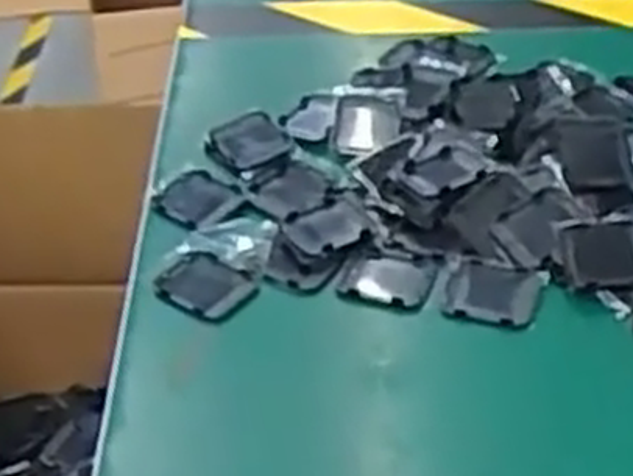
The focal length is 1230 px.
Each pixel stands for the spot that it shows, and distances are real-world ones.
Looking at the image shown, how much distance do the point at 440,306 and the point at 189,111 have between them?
19.4cm

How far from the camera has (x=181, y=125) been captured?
2.093 feet

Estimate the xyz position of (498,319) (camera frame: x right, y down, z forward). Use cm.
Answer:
(7.6, 3.4, 51.4)

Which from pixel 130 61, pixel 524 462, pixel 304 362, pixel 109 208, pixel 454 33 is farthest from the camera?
pixel 130 61

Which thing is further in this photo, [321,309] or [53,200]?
[53,200]

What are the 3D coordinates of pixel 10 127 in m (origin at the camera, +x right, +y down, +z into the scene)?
(-0.218, -0.079, 0.898)

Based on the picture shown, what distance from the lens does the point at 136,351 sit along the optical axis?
508 mm

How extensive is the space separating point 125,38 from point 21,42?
2.097 feet

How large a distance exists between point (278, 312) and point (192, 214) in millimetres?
89

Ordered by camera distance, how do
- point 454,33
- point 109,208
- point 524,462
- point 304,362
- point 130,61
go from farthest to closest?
point 130,61 → point 109,208 → point 454,33 → point 304,362 → point 524,462

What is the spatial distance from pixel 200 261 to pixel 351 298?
2.86 inches

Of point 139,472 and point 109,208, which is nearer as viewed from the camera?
point 139,472

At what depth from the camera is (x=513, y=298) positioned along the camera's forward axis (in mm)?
522

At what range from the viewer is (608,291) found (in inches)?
20.30

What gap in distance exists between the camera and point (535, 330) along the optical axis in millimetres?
509

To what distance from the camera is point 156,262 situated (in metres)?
0.55

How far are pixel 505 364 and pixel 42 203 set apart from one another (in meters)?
0.53

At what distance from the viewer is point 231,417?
1.561ft

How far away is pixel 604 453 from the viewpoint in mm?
447

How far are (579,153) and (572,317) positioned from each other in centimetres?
9.9

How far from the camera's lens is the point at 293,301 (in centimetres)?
53.4

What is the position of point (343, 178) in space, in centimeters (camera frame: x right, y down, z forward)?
(1.3, -2.8, 58.8)

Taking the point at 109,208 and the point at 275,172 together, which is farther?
the point at 109,208
